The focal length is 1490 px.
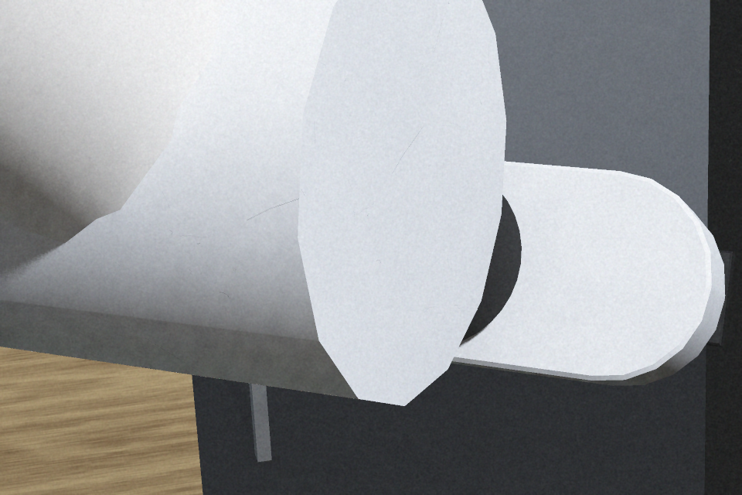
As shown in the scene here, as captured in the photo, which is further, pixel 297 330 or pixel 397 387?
pixel 397 387

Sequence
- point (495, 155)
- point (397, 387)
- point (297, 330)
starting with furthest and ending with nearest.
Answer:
point (495, 155) → point (397, 387) → point (297, 330)

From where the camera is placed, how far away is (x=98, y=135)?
0.199m

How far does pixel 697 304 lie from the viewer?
0.334 m

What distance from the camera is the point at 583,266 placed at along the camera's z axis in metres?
0.344

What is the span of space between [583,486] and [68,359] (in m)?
2.405

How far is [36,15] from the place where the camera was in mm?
184

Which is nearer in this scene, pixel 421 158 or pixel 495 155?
pixel 421 158

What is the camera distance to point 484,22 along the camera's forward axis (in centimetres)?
24.5

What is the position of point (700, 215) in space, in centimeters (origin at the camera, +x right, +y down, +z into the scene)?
(88.4, -8.6, 400.1)

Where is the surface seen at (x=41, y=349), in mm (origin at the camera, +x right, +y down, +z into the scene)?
(-53, 17, 241)

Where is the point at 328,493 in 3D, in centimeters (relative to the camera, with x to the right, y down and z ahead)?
(-8.8, 51.2, 310.2)

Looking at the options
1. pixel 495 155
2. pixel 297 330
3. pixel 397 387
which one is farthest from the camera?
pixel 495 155

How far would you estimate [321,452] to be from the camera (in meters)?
3.302

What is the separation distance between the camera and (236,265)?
0.204 meters

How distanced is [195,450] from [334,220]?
0.627m

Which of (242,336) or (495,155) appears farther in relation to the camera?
(495,155)

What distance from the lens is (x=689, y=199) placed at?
3985 mm

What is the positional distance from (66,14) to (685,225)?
187mm

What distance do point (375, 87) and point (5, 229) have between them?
0.193 feet

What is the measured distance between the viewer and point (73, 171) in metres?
0.202

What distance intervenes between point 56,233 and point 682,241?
0.553 ft

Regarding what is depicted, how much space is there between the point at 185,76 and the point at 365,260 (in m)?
0.037
